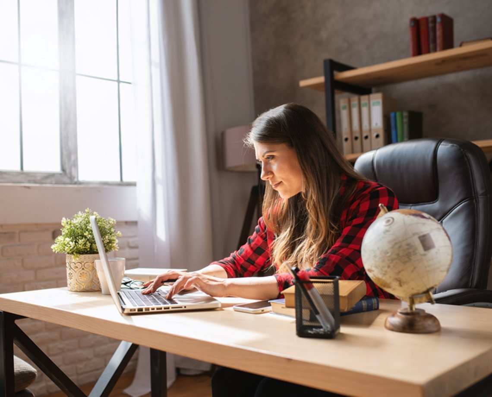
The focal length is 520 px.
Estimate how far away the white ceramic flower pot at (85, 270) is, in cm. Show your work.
Opposite edges: (83, 254), (83, 292)
Physical span ≈ 10.6 cm
Span in pixels = 292 - 254 = 38 px
Distance = focal length * physical span / span in pixels = 520 * 10.6 / 38 = 145.1 cm
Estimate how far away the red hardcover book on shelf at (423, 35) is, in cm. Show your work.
Opposite edges: (423, 17), (424, 54)
Physical span ≈ 18.3 cm
Span in pixels = sqrt((424 - 423)^2 + (54 - 17)^2) = 37 px
Distance = focal length * physical span / span in pixels = 520 * 18.3 / 37 = 257.2 cm
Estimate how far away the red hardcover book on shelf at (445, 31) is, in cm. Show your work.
Opposite edges: (444, 13), (444, 50)
Physical span ≈ 17.5 cm
Span in pixels = 50 - 13 = 37 px
Distance = focal length * physical span / span in pixels = 520 * 17.5 / 37 = 245.9 cm
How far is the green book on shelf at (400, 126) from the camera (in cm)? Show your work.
Opposite edges: (399, 111), (400, 141)
Physical span ≈ 15.5 cm
Span in pixels = sqrt((400 - 399)^2 + (141 - 111)^2) = 30 px
Distance = focal length * physical span / span in pixels = 520 * 15.5 / 30 = 268.7 cm
